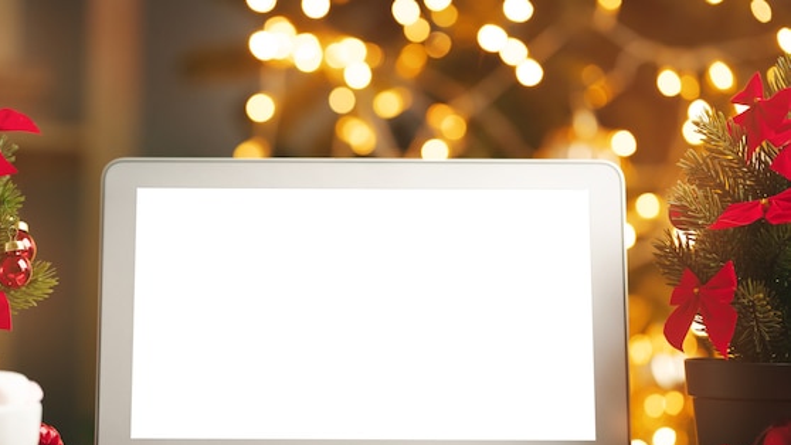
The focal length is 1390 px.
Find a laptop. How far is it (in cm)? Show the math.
Location: (365, 338)
Edges: (101, 329), (624, 342)
Apparent span = √((624 - 101)² + (342 - 329)²) = 523 px
True span ≈ 30.7 cm
Distance = focal length · true span / apparent span = 1390 · 30.7 / 523 = 81.6 cm
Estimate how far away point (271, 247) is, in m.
0.825
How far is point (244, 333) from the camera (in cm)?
81.6
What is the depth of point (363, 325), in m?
0.820
